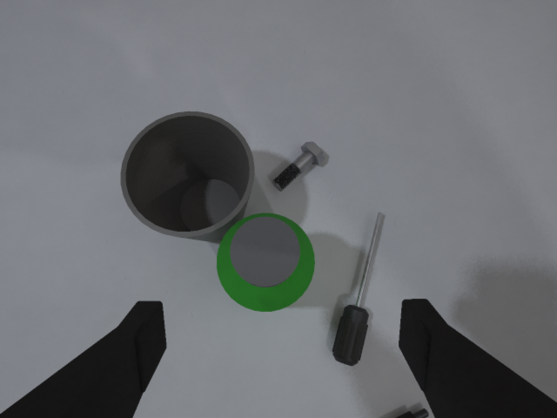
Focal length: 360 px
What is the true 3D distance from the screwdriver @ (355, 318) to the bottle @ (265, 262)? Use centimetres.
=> Straight line: 13.2 centimetres.
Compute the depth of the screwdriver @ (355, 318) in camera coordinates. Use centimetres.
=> About 25.7 centimetres.
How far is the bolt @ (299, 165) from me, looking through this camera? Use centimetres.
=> 28.9 centimetres, roughly.
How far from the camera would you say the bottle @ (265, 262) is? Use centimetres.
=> I'd estimate 15.3 centimetres.
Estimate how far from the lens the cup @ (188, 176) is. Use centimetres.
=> I'd say 27.9 centimetres.
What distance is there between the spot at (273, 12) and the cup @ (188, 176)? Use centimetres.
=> Around 18.5 centimetres, point to point.
